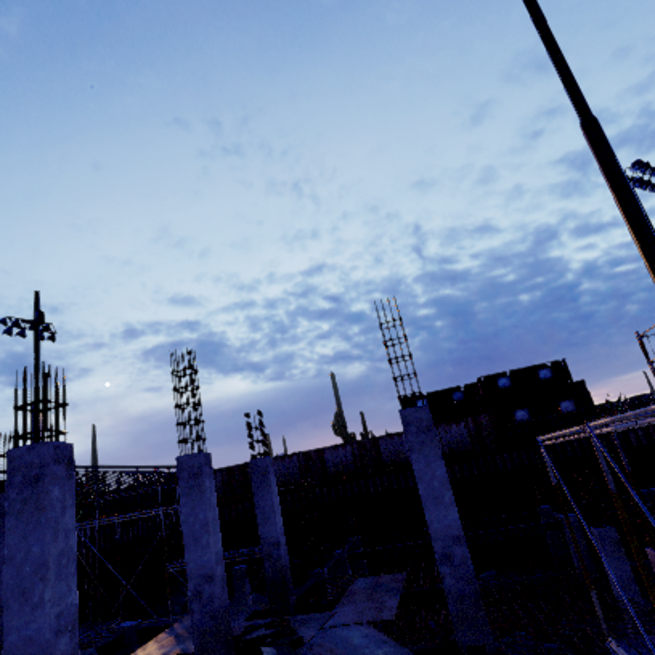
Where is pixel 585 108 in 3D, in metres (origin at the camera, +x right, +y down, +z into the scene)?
(5.35, -4.64, 11.15)

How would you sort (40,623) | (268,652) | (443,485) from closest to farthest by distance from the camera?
(40,623) < (443,485) < (268,652)

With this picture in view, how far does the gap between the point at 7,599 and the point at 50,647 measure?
2.63 feet

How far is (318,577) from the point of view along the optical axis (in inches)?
765

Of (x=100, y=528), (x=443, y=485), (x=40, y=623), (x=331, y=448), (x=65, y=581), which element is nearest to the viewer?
(x=40, y=623)

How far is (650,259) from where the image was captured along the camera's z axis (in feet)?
33.4

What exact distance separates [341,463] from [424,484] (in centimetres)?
2779

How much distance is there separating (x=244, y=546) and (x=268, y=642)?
81.9ft

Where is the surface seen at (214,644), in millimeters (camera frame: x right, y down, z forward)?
(-2285, 6197, 10304)

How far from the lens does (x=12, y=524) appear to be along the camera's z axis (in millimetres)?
6343

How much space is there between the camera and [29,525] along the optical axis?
6.29 meters

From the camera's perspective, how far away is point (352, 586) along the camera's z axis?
16354 mm

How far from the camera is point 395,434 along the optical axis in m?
37.2

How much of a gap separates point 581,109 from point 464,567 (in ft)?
31.1

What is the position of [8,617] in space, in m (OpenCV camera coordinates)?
(-3.86, 3.49, 6.05)

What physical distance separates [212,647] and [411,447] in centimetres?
554

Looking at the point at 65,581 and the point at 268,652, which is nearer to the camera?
the point at 65,581

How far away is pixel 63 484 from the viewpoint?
265 inches

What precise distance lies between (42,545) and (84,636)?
1687 cm

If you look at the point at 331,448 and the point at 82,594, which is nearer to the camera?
the point at 82,594

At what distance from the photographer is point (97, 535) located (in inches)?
941

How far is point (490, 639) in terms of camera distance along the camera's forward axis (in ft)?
31.4

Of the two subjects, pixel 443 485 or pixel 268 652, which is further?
pixel 268 652
